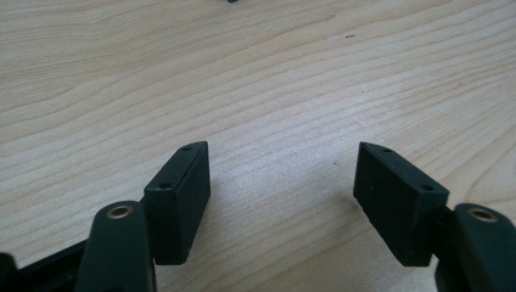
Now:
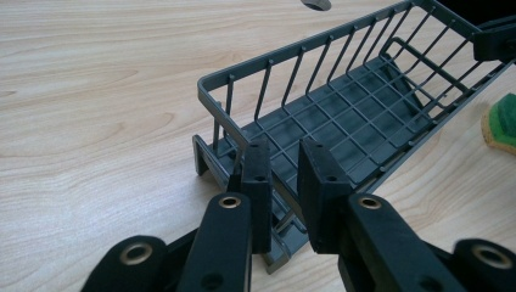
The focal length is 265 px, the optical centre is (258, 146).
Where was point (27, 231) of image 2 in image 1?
[57, 59]
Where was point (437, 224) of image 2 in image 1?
out of view
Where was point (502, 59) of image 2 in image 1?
moved
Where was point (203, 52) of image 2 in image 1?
out of view
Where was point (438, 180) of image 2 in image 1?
out of view
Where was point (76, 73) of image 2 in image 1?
out of view
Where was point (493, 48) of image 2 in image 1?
out of view
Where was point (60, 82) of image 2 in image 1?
out of view
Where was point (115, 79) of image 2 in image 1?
out of view
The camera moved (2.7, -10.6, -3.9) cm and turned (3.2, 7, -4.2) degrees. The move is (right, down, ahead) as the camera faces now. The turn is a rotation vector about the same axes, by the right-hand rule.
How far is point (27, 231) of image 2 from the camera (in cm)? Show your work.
In image 1: (57, 59)
Lens distortion: small
Corrected for the turn = (57, 59) rotated by (-3.2, -7, 4.2) degrees = (13, 50)
Shift in y = 50 − 231 = -181 px
Pixels from centre = 50 − 146 = -96 px
Depth = (focal length × move down − pixels from centre × move ahead) / shift = (265 × (-10.6) − (-96) × (-3.9)) / (-181) = (-2809 − 374.4) / (-181) = -3183.4 / (-181) = 17.6 cm
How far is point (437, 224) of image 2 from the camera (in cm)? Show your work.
In image 1: out of view, so can't triangulate
Depth ≈ 23.3 cm
